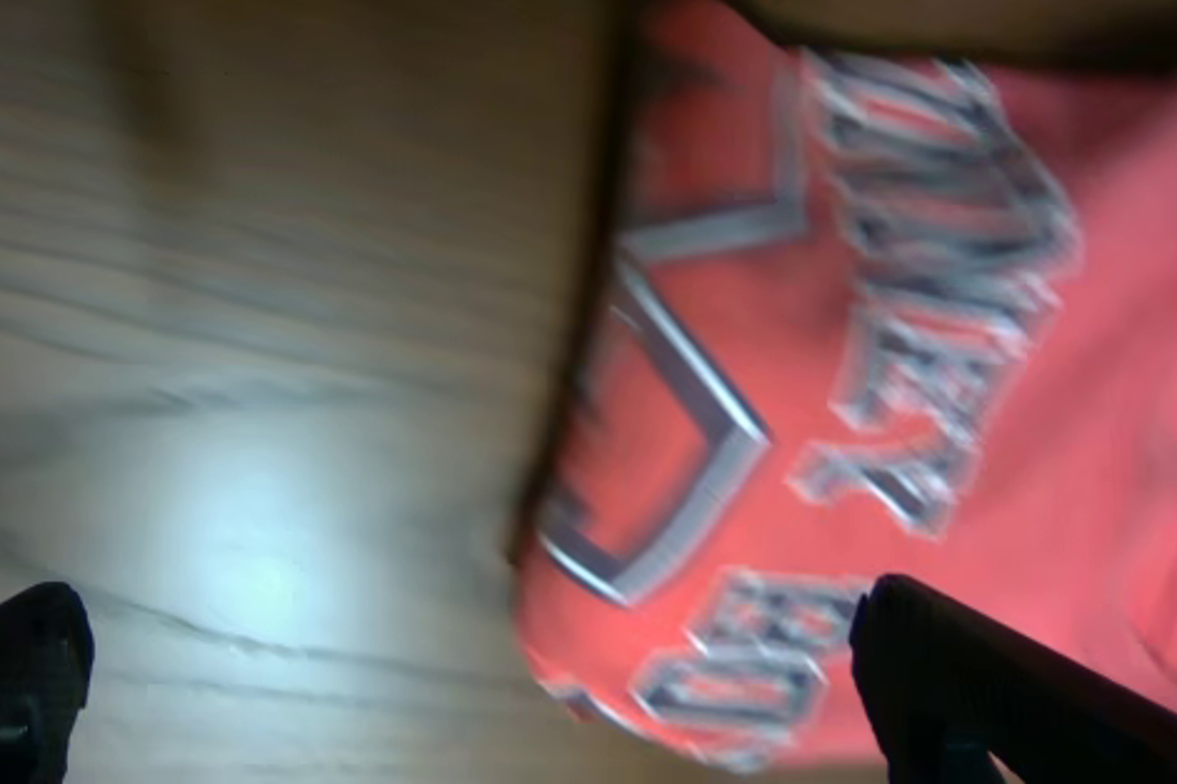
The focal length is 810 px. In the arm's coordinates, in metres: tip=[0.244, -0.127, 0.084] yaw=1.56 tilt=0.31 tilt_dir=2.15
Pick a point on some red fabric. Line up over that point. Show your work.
Red fabric: pixel (1093, 538)
Spot straight below the gripper: (362, 368)
Offset right in the image ≈ 0.190 m
Offset up in the image ≈ -0.053 m
Image right, in the arm's axes = (cos(yaw), sin(yaw)) = (cos(1.56), sin(1.56)) = (0.011, 1.000)
Image up, in the arm's axes = (-sin(yaw), cos(yaw)) = (-1.000, 0.011)
Move = offset right · image right + offset up · image up = 0.190 · (0.011, 1.000) + (-0.053) · (-1.000, 0.011) = (0.055, 0.189) m
Target = tip + move = (0.244, -0.127) + (0.055, 0.189) = (0.299, 0.062) m
Length of the move = √(0.055² + 0.189²) = 0.197 m
Already lined up (within 0.02 m)? 0.197 ≥ 0.02, so no
